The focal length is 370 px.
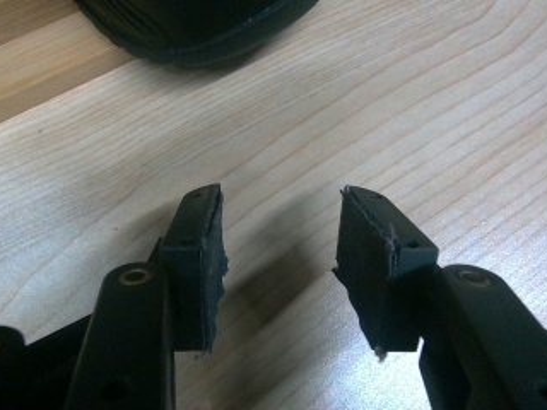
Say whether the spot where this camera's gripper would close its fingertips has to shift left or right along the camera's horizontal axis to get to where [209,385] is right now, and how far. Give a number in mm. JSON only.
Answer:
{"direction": "left", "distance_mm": 21}

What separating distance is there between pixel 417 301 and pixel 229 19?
0.281 ft

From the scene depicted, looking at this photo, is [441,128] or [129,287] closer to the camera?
[129,287]

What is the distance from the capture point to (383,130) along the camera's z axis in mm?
137

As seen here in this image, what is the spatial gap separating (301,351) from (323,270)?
26mm

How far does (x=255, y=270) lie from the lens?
11.8 centimetres

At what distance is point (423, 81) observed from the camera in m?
0.145

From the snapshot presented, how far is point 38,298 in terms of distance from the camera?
109 millimetres

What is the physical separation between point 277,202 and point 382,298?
0.186 ft

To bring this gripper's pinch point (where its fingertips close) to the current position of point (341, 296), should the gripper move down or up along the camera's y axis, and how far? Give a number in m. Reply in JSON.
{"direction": "down", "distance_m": 0.021}

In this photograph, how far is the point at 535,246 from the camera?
5.13 inches

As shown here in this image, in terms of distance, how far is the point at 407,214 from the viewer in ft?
0.423

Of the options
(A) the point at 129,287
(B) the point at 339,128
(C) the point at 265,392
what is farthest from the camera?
(B) the point at 339,128

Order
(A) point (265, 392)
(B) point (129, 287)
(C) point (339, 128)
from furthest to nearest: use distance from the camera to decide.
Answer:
(C) point (339, 128) > (A) point (265, 392) > (B) point (129, 287)

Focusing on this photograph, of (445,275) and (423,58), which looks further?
(423,58)

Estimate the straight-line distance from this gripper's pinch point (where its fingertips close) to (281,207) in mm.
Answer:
13

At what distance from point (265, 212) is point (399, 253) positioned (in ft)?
0.193

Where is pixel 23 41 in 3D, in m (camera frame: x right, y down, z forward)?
(-0.086, -0.056, 0.121)

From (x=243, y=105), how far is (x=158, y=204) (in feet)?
0.155

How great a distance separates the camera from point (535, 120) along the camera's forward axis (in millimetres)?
145

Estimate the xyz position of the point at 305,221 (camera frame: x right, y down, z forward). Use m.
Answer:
(0.010, 0.005, 0.125)

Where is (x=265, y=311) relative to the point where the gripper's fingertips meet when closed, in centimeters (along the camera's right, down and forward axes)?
(-0.4, 2.5, 0.1)

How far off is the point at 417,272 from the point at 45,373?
0.069m

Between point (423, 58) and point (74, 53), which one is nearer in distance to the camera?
point (74, 53)

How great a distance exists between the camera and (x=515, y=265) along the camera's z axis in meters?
0.128

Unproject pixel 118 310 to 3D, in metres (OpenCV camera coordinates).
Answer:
(-0.026, 0.017, 0.060)

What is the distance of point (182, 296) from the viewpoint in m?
0.073
